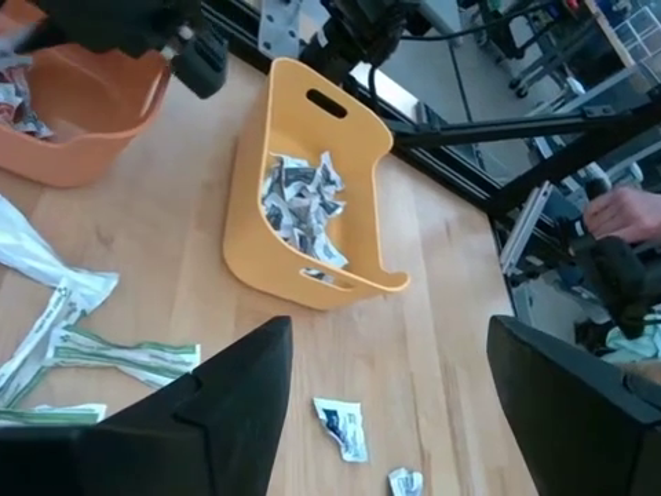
Taking the point at [210, 192] as the reference, how far behind it is the point at [434, 283] in depth? Measure in centimeters.
Roughly 15.2 cm.
Quick one: depth of the point at [618, 21]? Measure in centimeters.
I'd estimate 354.2 cm.
Estimate depth: the point at [580, 412]. Measure in centimeters.
Roughly 6.9 cm from the viewpoint.
For this photo, is the point at [344, 44] or the point at [75, 102] closer to the camera?
The point at [75, 102] sits closer.
How far from the point at [580, 412] is the point at [210, 192]? Measure in centimeters.
Around 33.4 cm.
What's the depth to the point at [269, 109]? Measure in centimeters.
The depth is 33.6 cm.
